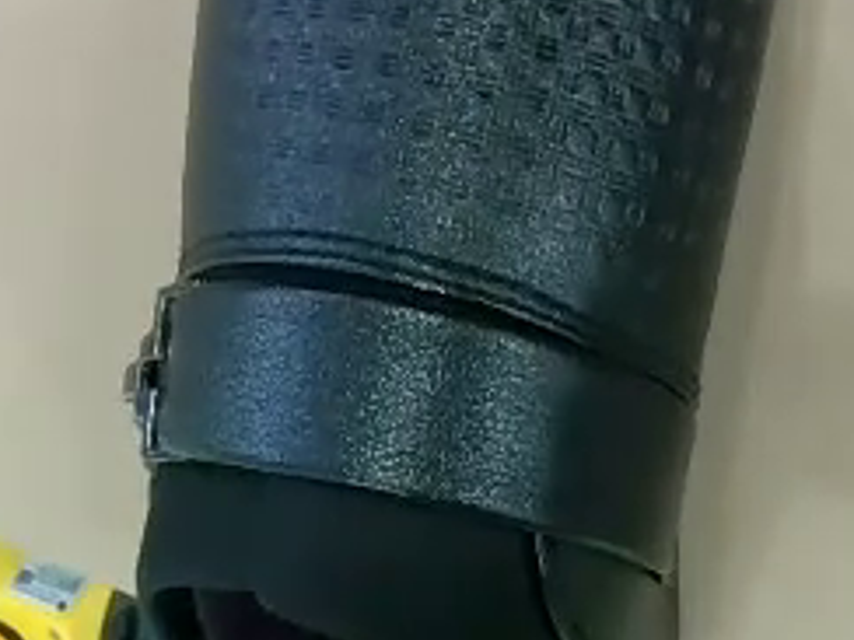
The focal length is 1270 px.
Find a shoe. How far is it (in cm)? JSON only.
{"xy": [453, 204], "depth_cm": 13.9}
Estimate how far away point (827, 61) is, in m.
0.181
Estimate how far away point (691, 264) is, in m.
0.156
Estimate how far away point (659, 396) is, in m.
0.158
